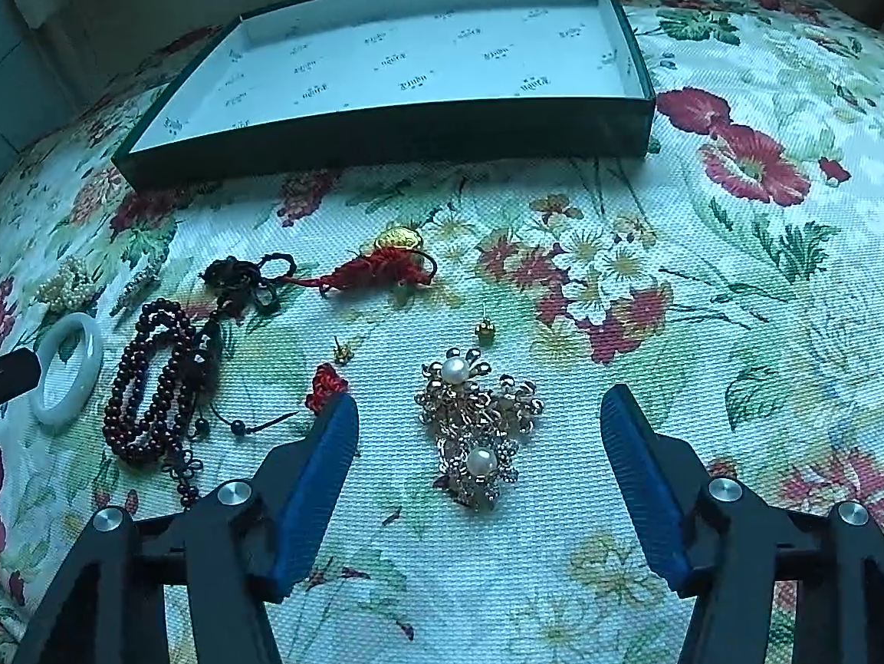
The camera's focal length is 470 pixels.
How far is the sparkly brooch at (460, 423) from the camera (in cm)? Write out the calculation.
True span ≈ 3.5 cm
Edge pixels: (421, 409), (520, 445)
Apparent span = √((520 - 421)² + (445 - 409)²) = 105 px
Depth = focal length · true span / apparent span = 470 · 3.5 / 105 = 15.7 cm
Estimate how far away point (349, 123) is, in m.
0.214
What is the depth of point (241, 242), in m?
0.221
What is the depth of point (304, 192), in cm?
23.6
